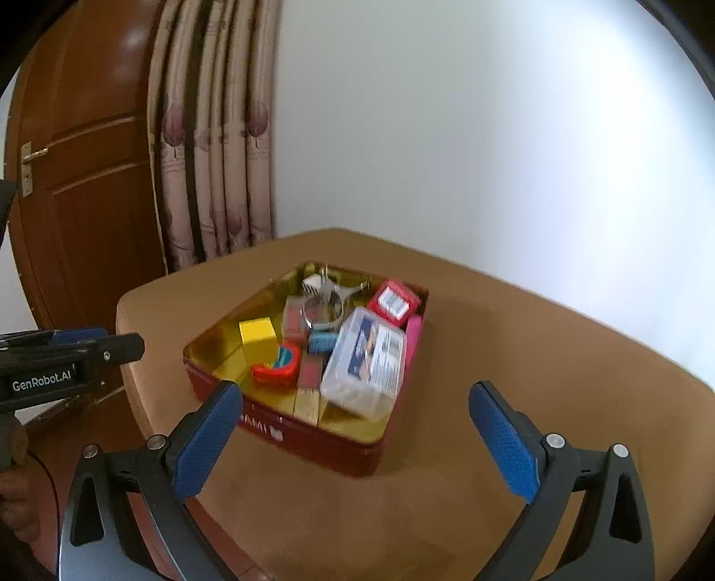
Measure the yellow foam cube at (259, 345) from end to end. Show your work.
Physical size ≈ 4.5 cm
Endpoints: (255, 319), (263, 364)
Size in the image = sqrt((263 - 255)^2 + (364 - 319)^2) = 46 px
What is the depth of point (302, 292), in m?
0.363
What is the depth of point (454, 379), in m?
0.299
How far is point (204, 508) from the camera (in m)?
0.147
